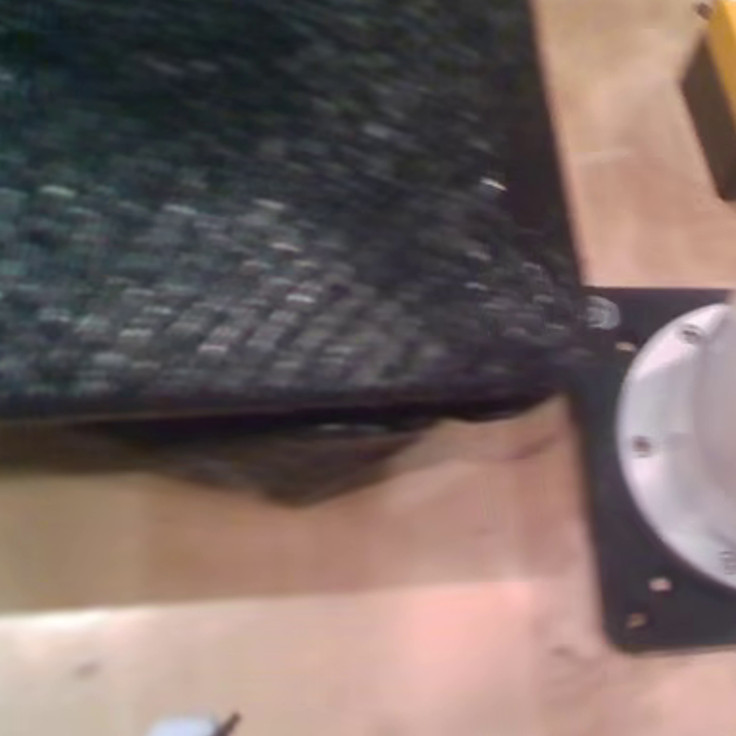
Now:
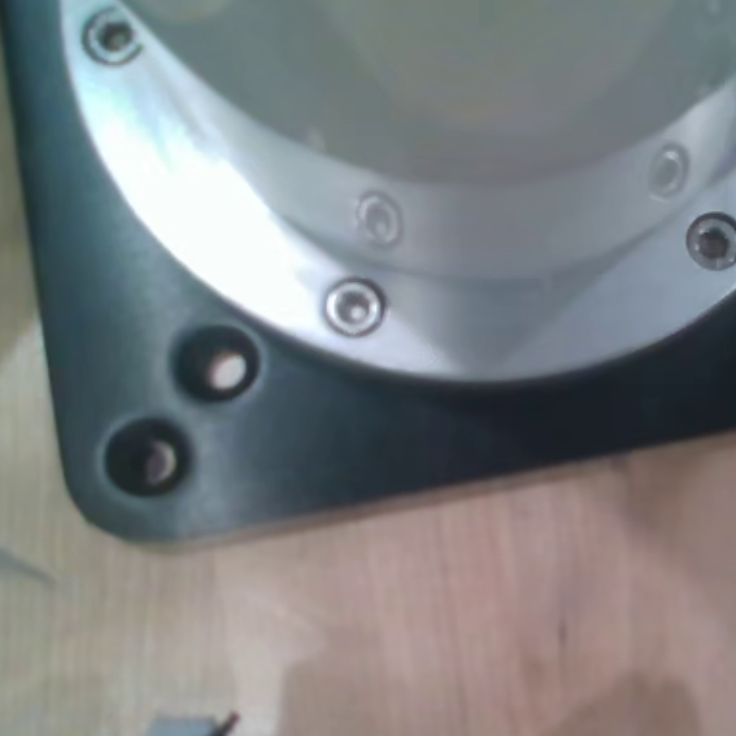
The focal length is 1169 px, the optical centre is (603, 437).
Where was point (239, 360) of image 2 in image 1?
[667, 580]
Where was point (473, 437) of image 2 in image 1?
out of view
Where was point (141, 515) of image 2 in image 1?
[631, 637]
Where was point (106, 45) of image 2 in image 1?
[637, 448]
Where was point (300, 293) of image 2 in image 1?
[708, 553]
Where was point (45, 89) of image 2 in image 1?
[598, 459]
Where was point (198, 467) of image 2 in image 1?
[653, 620]
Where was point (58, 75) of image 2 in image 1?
[603, 455]
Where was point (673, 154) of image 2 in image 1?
out of view
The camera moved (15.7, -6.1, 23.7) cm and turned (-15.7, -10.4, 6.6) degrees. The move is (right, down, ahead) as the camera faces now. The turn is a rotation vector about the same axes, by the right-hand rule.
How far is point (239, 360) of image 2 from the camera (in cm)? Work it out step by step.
Match in image 1: (667, 580)
Lens distortion: small
Corrected for the turn = (667, 580) rotated by (15.7, 10.4, -6.6) degrees = (884, 236)
Parallax in x = 884 - 239 = 645 px
Pixels from centre = 884 - 603 = 281 px
Depth = (focal length × move right - pixels from centre × move ahead) / parallax = (1169 × 15.7 - 281 × 23.7) / 645 = (18353.3 - 6659.7) / 645 = 11693.6 / 645 = 18.1 cm
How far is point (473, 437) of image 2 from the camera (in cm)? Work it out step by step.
Match in image 1: out of view, so can't triangulate
Depth ≈ 18.1 cm
